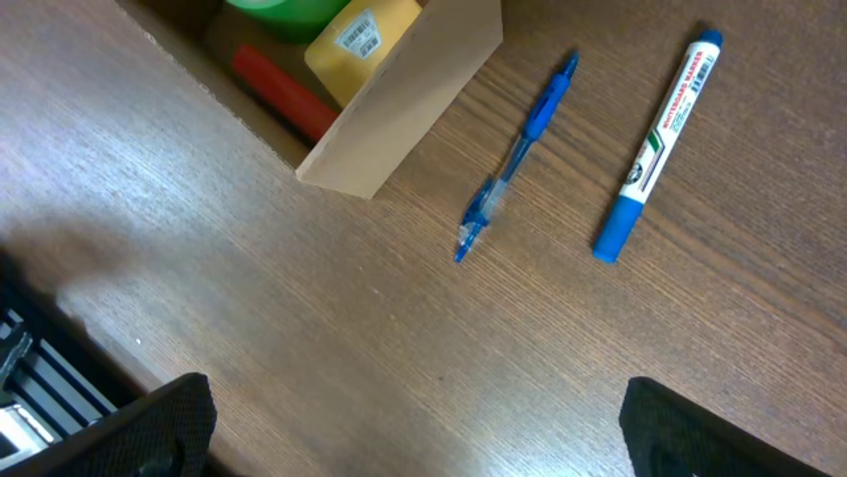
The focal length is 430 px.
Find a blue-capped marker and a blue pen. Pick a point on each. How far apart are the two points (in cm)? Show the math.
Blue-capped marker: at (658, 146), depth ~ 24.0 cm
Blue pen: at (516, 159), depth ~ 26.7 cm
Difference across the image ~ 7.4 cm
Depth difference = 26.7 - 24.0 = 2.7 cm
Straight-line distance = sqrt(difference across the image**2 + depth difference**2) = sqrt(7.4**2 + 2.7**2) = 7.9 cm
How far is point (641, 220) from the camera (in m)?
0.255
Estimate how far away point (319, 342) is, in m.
0.303
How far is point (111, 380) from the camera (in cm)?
34.0
